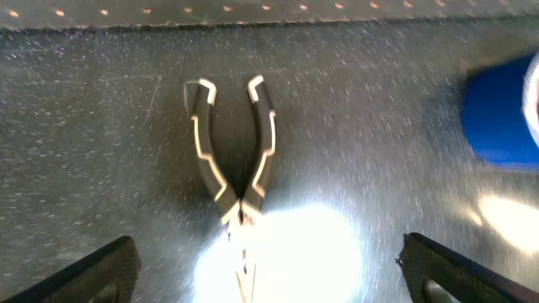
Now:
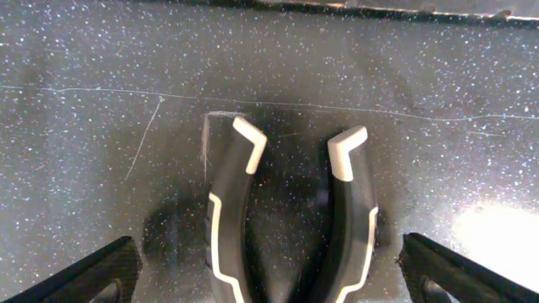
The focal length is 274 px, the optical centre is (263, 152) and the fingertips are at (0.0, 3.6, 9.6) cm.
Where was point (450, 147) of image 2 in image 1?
[311, 85]
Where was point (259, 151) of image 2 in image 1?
[213, 92]
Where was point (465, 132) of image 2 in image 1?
[316, 77]
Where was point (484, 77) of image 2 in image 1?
[321, 50]
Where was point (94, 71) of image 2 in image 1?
[123, 68]
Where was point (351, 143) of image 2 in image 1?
[255, 82]
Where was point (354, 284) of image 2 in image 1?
[269, 151]
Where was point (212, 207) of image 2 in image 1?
[193, 122]
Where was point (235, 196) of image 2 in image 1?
[204, 114]
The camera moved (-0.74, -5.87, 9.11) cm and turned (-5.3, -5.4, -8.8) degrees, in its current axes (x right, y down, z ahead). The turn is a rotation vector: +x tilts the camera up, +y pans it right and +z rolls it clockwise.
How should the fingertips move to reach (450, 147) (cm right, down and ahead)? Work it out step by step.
In image 1: (311, 85)
Lens distortion: small
With the camera's turn undone = (311, 85) rotated by (5.3, 5.4, 8.8) degrees = (352, 66)
Parallax in x = 352 − 450 = -98 px
Pixels from centre = 352 − 263 = 89 px
Depth = (focal length × move right − pixels from centre × move ahead) ÷ parallax = (274 × (-0.74) − 89 × 9.11) ÷ (-98) = (-202.76 − 810.79) ÷ (-98) = -1013.55 ÷ (-98) = 10.3 cm
Right of the camera ≈ 7.2 cm
Down from the camera ≈ -0.2 cm
Offset = (right, down, depth) − fingertips = (7.2, -0.2, 10.3) − (0.0, 3.6, 9.6) = (7.2, -3.8, 0.7) cm
Would closing now pinch that exact spot? no
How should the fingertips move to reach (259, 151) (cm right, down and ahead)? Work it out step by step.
In image 1: (213, 92)
Lens distortion: small
With the camera's turn undone = (213, 92) rotated by (5.3, 5.4, 8.8) degrees = (250, 61)
Parallax in y = 61 − 151 = -90 px
Pixels from centre = 61 − 152 = -91 px
Depth = (focal length × move down − pixels from centre × move ahead) ÷ parallax = (274 × (-5.87) − (-91) × 9.11) ÷ (-90) = (-1608.38 − (-829.01)) ÷ (-90) = -779.37 ÷ (-90) = 8.7 cm
Right of the camera = (x − centre x) × depth ÷ focal length = (259 − 263) × 8.7 ÷ 274 = -0.1 cm
Down from the camera = (y − centre y) × depth ÷ focal length = (151 − 152) × 8.7 ÷ 274 = 0.0 cm
Offset = (right, down, depth) − fingertips = (-0.1, 0.0, 8.7) − (0.0, 3.6, 9.6) = (-0.1, -3.6, -0.9) cm
Would closing now pinch that exact spot? no
